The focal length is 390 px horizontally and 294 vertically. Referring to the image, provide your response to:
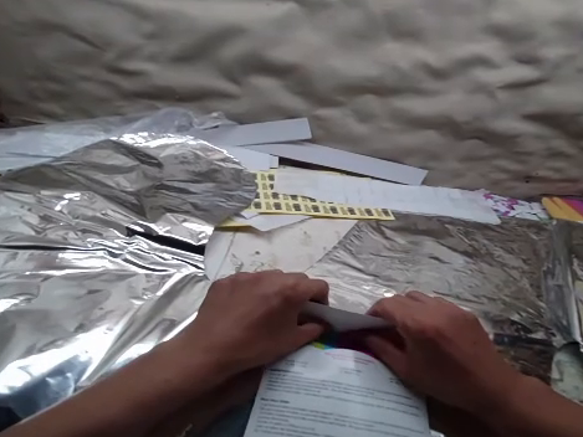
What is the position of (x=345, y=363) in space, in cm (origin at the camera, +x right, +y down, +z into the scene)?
(4.7, 16.3, 33.4)

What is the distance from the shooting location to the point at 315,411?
29.5 cm

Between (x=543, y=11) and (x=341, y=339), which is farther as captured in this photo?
(x=543, y=11)

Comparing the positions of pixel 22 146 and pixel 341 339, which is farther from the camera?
pixel 22 146

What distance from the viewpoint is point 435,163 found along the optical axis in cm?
62.8

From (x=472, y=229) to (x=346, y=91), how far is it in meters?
0.327

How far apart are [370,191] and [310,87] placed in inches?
8.90

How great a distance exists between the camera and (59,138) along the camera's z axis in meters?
0.570

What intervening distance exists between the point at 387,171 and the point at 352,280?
11.41 inches

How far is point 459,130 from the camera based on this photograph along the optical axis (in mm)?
562

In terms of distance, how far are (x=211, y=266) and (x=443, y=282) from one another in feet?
0.889

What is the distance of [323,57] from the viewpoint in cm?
50.5

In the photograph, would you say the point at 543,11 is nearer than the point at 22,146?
Yes

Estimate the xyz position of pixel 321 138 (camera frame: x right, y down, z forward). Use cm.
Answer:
(4.9, -16.7, 60.4)

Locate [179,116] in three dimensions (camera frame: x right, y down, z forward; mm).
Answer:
(-168, -206, 599)

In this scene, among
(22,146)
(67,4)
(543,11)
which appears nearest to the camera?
(543,11)

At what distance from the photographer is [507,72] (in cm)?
48.3

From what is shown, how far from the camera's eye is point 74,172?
52.0 centimetres

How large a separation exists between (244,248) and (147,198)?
0.150 meters

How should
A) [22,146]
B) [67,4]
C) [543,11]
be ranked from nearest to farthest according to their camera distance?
[543,11] → [67,4] → [22,146]

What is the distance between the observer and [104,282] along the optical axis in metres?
0.393

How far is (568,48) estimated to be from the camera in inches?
17.80

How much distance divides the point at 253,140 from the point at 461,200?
1.191 feet
